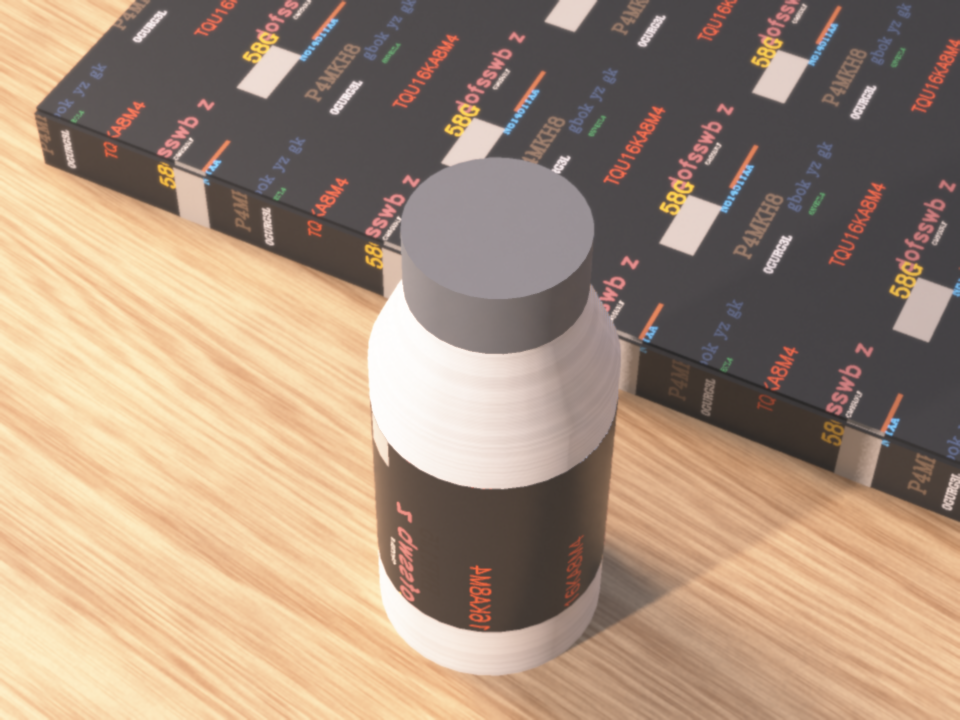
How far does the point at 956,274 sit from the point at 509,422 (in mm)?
137

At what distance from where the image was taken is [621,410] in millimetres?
424

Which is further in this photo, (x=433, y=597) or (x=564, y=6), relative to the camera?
(x=564, y=6)

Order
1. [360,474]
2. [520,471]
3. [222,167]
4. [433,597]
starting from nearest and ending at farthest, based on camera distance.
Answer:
[520,471] → [433,597] → [360,474] → [222,167]

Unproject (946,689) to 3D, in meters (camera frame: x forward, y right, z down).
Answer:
(0.383, 0.086, 0.061)

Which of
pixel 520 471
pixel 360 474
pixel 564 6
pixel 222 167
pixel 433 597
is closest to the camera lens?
pixel 520 471

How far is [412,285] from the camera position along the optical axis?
0.321 metres

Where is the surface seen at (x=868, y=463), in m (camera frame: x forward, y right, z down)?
(0.407, 0.076, 0.020)

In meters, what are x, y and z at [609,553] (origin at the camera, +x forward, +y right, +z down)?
(0.402, 0.025, 0.037)

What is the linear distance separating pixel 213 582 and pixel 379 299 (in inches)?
3.06

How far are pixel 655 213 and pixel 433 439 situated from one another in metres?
0.121

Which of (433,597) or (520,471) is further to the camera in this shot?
(433,597)

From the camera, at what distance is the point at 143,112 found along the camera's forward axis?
45.5 cm

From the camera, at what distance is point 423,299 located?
320 millimetres

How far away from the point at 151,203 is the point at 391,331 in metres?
0.140

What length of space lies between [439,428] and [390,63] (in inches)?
6.11

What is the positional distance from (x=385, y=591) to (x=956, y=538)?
11.2 centimetres

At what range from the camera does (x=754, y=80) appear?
1.518 ft

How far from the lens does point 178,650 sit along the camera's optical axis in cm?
38.7

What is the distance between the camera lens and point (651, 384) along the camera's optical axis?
16.60 inches

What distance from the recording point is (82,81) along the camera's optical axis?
46.1 cm

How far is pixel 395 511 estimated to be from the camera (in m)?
0.358

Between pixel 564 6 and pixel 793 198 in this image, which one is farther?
pixel 564 6
